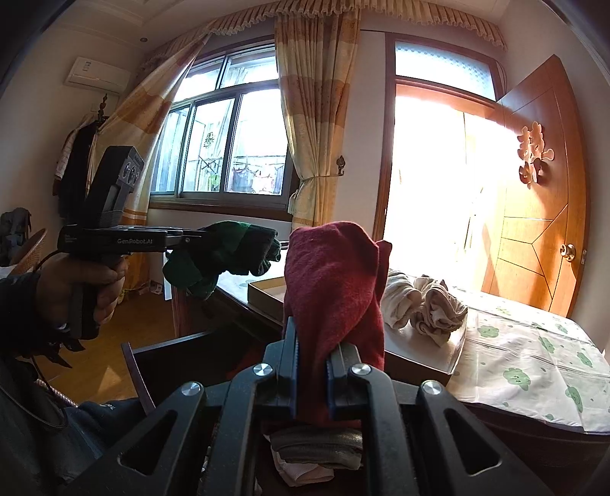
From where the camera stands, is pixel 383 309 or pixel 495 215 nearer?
pixel 383 309

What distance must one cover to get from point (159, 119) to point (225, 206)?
39.69 inches

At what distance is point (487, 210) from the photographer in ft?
3.90

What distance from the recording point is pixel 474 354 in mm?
254

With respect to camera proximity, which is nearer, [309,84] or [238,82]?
[309,84]

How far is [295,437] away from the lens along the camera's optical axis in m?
0.09

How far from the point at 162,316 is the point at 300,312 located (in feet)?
6.15

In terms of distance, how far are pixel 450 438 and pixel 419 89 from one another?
1700mm

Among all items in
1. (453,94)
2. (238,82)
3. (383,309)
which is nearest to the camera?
(383,309)

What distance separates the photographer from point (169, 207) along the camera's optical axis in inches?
69.00

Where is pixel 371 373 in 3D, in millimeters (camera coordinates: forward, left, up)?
(76, -23, -39)

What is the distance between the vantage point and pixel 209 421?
6.2 centimetres

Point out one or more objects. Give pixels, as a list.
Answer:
- open drawer (137, 366)

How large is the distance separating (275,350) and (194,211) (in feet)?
6.11

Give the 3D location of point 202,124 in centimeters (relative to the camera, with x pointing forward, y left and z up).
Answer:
(161.1, 91.6, 120.6)

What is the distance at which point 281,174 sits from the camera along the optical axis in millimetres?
1483

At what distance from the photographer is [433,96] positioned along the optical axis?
109.0 cm

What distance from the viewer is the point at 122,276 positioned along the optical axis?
19.1 cm
